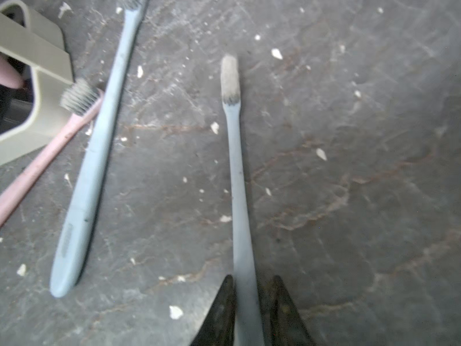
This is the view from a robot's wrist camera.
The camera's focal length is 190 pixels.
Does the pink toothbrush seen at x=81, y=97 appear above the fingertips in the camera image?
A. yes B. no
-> A
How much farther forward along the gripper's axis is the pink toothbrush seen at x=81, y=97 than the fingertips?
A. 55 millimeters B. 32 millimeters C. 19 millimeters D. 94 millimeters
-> A
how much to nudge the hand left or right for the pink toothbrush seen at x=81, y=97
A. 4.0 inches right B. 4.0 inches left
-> B
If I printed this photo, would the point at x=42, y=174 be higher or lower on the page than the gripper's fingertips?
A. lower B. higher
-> B
